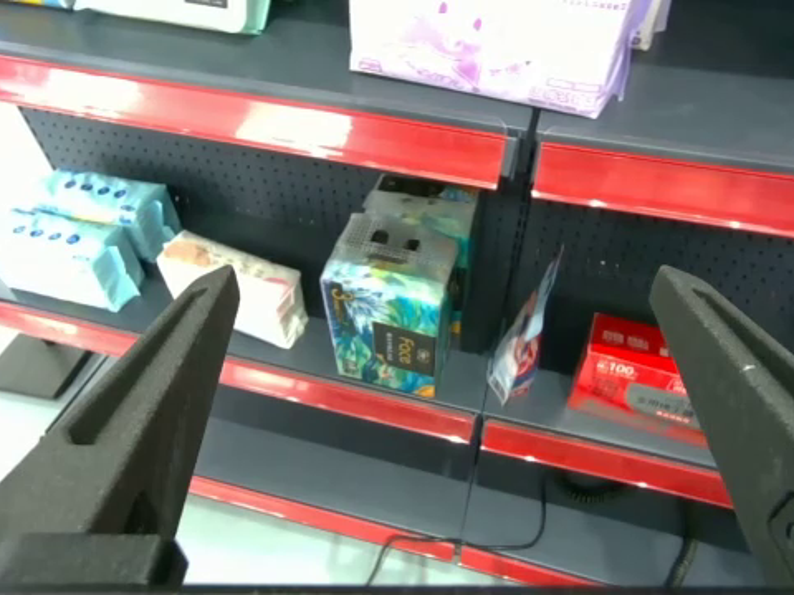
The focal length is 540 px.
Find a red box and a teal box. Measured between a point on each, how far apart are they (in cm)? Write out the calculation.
Red box: pixel (627, 379), depth ~ 60.6 cm
Teal box: pixel (387, 270), depth ~ 56.8 cm
Difference in the image plane ~ 29.4 cm
Depth difference = 60.6 - 56.8 = 3.8 cm
Total distance = sqrt(difference in the image plane**2 + depth difference**2) = sqrt(29.4**2 + 3.8**2) = 29.6 cm
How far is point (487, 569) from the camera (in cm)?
96.4
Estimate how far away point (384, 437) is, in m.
1.076
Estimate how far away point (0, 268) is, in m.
0.807
